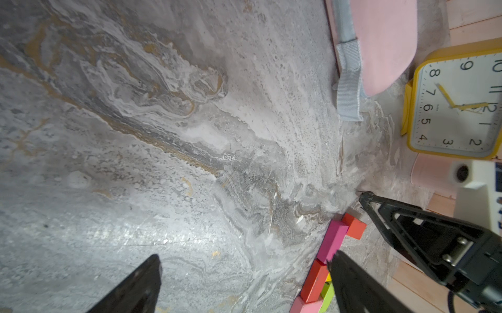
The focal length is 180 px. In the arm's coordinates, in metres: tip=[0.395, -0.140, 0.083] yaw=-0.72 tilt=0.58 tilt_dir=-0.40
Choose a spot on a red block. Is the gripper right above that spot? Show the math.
Red block: pixel (318, 273)
Where the gripper would land: (205, 203)
Offset right in the image: about 0.157 m
Offset up in the image: about -0.153 m
Image right, in the arm's axes = (cos(yaw), sin(yaw)) = (cos(-0.72), sin(-0.72)) = (0.752, -0.659)
Image up, in the arm's axes = (-sin(yaw), cos(yaw)) = (0.659, 0.752)
Move = offset right * image right + offset up * image up = 0.157 * (0.752, -0.659) + (-0.153) * (0.659, 0.752) = (0.017, -0.219) m
New position = tip + move = (0.395, -0.140) + (0.017, -0.219) = (0.412, -0.359) m
Distance to move = sqrt(0.017^2 + (-0.219)^2) = 0.220 m
Lined up (within 0.02 m)? 0.220 >= 0.02, so no
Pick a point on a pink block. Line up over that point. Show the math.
Pink block: pixel (337, 228)
Where the gripper would land: (205, 203)
Offset right in the image: about 0.187 m
Offset up in the image: about -0.090 m
Image right, in the arm's axes = (cos(yaw), sin(yaw)) = (cos(-0.72), sin(-0.72)) = (0.752, -0.659)
Image up, in the arm's axes = (-sin(yaw), cos(yaw)) = (0.659, 0.752)
Move = offset right * image right + offset up * image up = 0.187 * (0.752, -0.659) + (-0.090) * (0.659, 0.752) = (0.081, -0.191) m
New position = tip + move = (0.395, -0.140) + (0.081, -0.191) = (0.476, -0.331) m
Distance to move = sqrt(0.081^2 + (-0.191)^2) = 0.207 m
Lined up already (within 0.02 m)? 0.207 >= 0.02, so no
